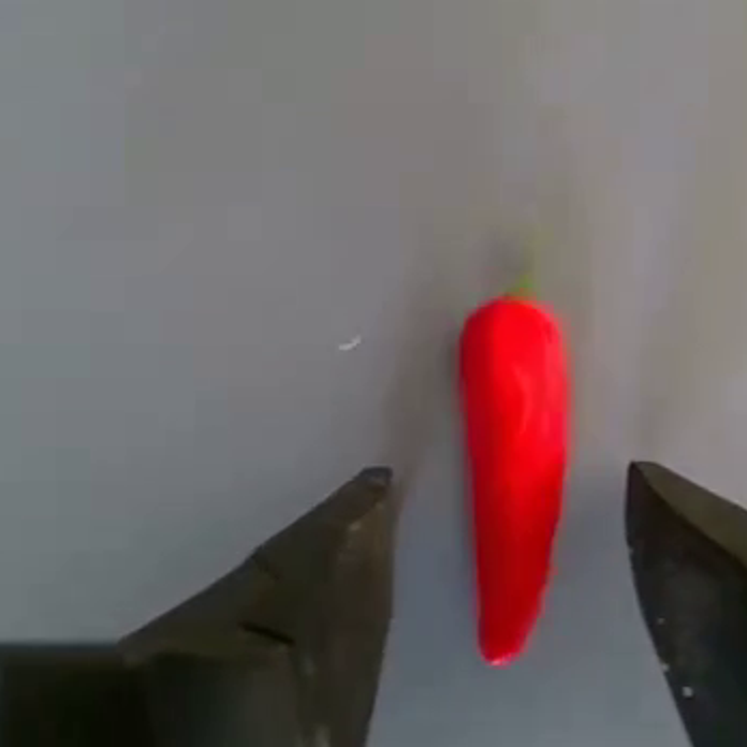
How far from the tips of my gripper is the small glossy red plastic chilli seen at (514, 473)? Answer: 0.7 centimeters
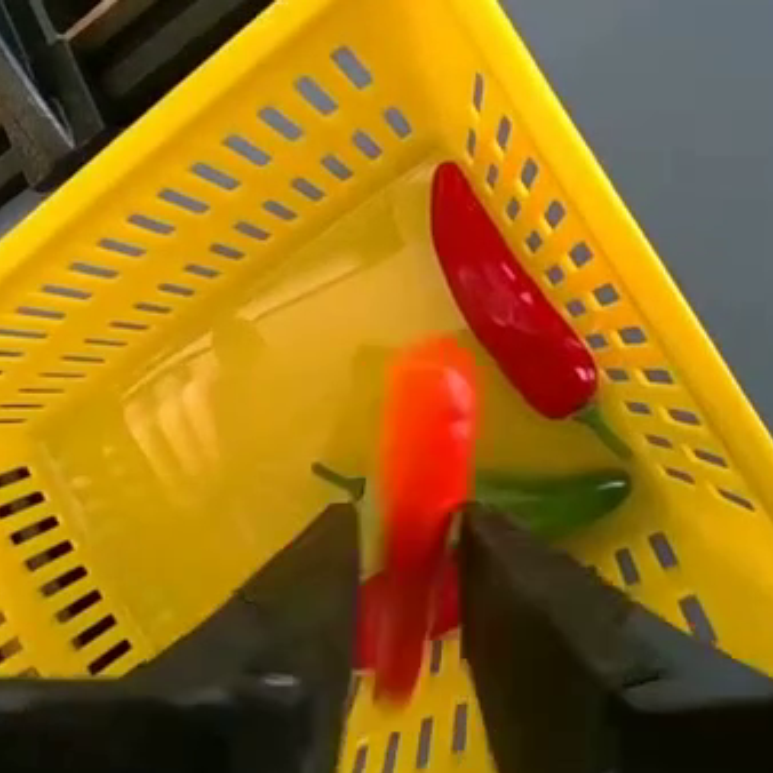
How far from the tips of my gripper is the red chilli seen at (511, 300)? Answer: 5.6 centimeters
